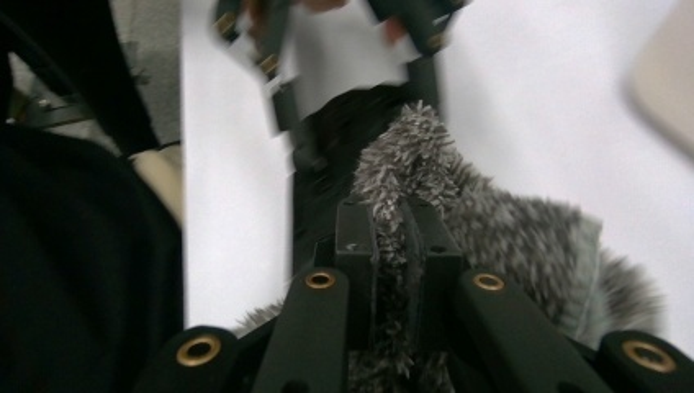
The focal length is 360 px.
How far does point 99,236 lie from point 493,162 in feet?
0.90

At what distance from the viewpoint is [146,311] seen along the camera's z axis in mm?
249

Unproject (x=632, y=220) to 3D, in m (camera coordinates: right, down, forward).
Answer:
(0.145, 0.012, 0.179)

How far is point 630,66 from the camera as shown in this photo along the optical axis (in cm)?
22.7

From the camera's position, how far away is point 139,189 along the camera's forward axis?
303 millimetres

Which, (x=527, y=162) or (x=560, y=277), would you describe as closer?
(x=560, y=277)

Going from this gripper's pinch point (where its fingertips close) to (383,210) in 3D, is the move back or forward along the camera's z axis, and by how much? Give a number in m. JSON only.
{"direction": "back", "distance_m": 0.019}

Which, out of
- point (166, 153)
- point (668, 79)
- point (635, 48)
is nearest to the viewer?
point (668, 79)

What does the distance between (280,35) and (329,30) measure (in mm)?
129

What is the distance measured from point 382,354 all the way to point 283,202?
128 millimetres

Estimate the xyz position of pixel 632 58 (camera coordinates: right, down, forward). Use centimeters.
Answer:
(18.6, -9.0, 23.0)

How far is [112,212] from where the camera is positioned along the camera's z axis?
0.911ft

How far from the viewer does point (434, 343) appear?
0.246 feet

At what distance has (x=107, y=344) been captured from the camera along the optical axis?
22.0 cm

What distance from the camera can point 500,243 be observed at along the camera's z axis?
8.8cm

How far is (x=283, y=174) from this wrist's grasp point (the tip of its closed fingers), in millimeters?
106

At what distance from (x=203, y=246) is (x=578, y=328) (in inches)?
6.62

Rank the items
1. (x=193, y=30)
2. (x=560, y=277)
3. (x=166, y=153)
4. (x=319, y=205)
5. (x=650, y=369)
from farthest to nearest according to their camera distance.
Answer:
(x=166, y=153) > (x=193, y=30) > (x=319, y=205) > (x=560, y=277) > (x=650, y=369)

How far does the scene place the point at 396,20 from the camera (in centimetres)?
16.7

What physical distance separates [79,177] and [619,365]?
0.36m

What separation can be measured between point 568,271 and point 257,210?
15.4cm

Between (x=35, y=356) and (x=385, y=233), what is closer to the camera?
(x=385, y=233)

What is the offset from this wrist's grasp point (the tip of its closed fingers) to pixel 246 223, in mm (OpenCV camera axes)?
(-63, 8, 81)

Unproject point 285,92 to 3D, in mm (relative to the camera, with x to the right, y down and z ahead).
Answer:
(-26, -44, 152)

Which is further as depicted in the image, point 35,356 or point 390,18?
point 35,356

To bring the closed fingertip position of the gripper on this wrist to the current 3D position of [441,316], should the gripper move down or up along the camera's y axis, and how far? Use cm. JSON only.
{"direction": "down", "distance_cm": 1.8}

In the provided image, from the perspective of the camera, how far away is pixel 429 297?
73 millimetres
